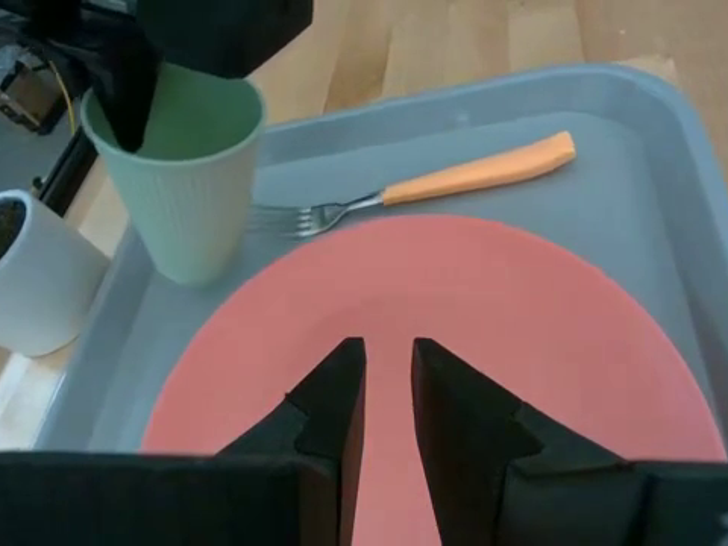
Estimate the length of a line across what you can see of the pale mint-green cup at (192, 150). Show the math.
Physical size ≈ 9.0 cm
Endpoints: (157, 82), (239, 242)
Size in the image = √((239 - 157)² + (242 - 82)²) = 180 px
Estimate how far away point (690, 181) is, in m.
0.236
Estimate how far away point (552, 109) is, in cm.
30.7
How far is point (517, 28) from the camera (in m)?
0.375
